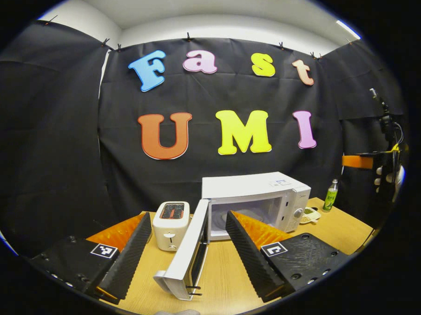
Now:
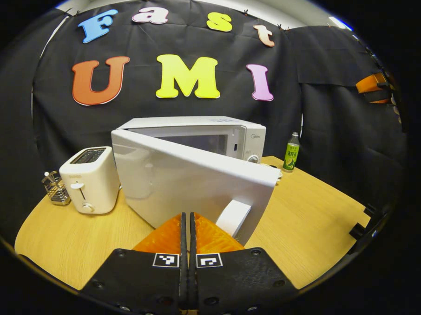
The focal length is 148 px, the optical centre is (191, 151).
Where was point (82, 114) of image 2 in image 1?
[152, 166]
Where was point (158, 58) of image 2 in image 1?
[216, 114]
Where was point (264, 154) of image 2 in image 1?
[309, 195]
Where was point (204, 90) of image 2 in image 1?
[258, 145]
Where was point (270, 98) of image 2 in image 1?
[314, 144]
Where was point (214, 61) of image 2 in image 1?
[265, 114]
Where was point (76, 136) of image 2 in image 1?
[147, 185]
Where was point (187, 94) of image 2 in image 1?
[244, 150]
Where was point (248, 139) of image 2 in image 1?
[297, 198]
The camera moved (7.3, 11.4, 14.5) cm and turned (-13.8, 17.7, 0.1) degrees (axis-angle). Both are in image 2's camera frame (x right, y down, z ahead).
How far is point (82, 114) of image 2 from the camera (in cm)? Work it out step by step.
Same point in image 1: (152, 166)
Lens distortion: too large to triangulate
Estimated depth ≈ 56.0 cm
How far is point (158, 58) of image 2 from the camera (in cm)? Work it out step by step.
Same point in image 1: (216, 114)
Lens distortion: too large to triangulate
Estimated depth ≈ 61.7 cm
